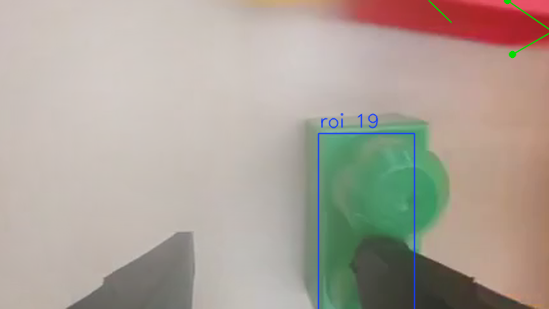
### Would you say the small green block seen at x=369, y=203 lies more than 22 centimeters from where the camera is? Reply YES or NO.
NO

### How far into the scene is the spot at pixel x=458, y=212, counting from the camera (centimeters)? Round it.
about 16 centimeters

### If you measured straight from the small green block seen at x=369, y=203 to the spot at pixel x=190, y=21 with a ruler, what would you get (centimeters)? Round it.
about 8 centimeters

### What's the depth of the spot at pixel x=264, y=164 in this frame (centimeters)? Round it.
about 14 centimeters

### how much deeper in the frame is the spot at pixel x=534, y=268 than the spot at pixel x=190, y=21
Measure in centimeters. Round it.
about 3 centimeters

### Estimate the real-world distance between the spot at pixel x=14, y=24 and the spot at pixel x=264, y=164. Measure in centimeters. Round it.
about 9 centimeters

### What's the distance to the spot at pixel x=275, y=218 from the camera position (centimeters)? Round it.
about 15 centimeters

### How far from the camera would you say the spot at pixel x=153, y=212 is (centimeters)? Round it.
about 14 centimeters

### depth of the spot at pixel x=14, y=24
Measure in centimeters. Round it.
about 12 centimeters

